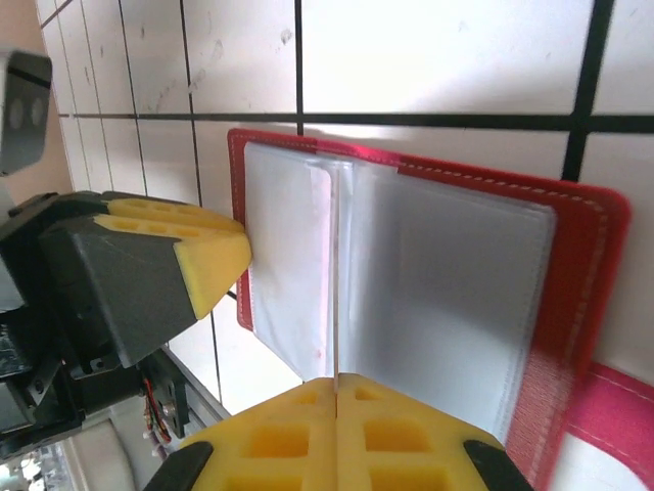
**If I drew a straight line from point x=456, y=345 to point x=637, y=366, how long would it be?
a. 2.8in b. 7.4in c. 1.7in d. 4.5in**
c

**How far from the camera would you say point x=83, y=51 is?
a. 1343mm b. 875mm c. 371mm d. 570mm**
c

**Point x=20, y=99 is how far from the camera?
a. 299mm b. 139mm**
b

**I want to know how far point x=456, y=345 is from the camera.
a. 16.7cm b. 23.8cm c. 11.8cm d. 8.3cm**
c

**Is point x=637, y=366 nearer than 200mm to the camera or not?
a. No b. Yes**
b

